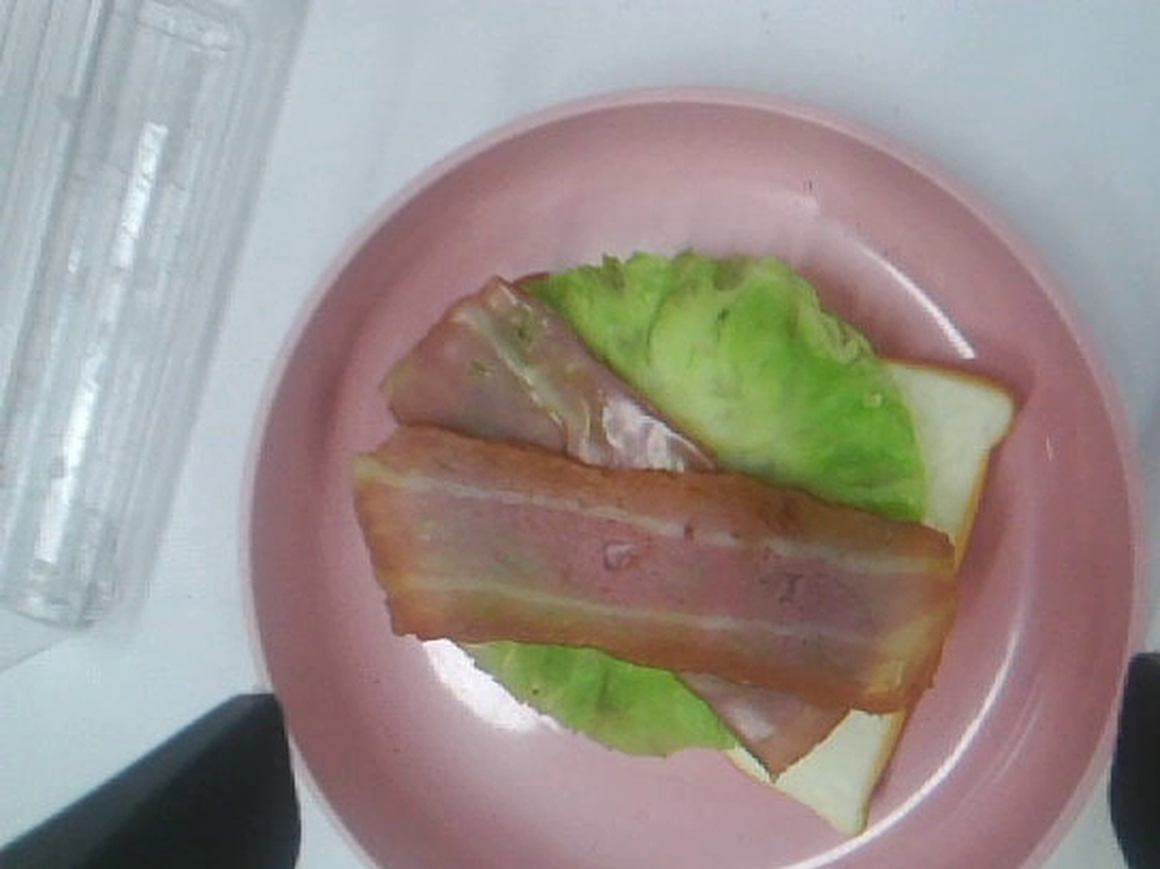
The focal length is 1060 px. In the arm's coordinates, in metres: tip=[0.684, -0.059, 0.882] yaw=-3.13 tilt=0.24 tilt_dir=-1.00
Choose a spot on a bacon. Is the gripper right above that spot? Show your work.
Bacon: at (738, 577)
Where the gripper would land: (737, 534)
Error right in the image ≈ 0.000 m
Error up in the image ≈ -0.009 m
Image right, in the arm's axes = (cos(yaw), sin(yaw)) = (cos(-3.13), sin(-3.13)) = (-1.000, -0.012)
Image up, in the arm's axes = (-sin(yaw), cos(yaw)) = (0.012, -1.000)
Move = error right × image right + error up × image up = 0.000 × (-1.000, -0.012) + (-0.009) × (0.012, -1.000) = (0.000, 0.009) m
New position = tip + move = (0.684, -0.059) + (0.000, 0.009) = (0.684, -0.050) m
Distance to move = √(0.000² + 0.009²) = 0.009 m
Lined up (within 0.02 m)? 0.009 < 0.02, so yes
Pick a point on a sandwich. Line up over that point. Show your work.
Sandwich: at (656, 485)
Where the gripper would land: (737, 534)
Error right in the image ≈ -0.018 m
Error up in the image ≈ 0.010 m
Image right, in the arm's axes = (cos(yaw), sin(yaw)) = (cos(-3.13), sin(-3.13)) = (-1.000, -0.012)
Image up, in the arm's axes = (-sin(yaw), cos(yaw)) = (0.012, -1.000)
Move = error right × image right + error up × image up = -0.018 × (-1.000, -0.012) + 0.010 × (0.012, -1.000) = (0.018, -0.010) m
New position = tip + move = (0.684, -0.059) + (0.018, -0.010) = (0.702, -0.069) m
Distance to move = √(0.018² + (-0.010)²) = 0.021 m
Lined up to begin with (within 0.02 m)? 0.021 ≥ 0.02, so no
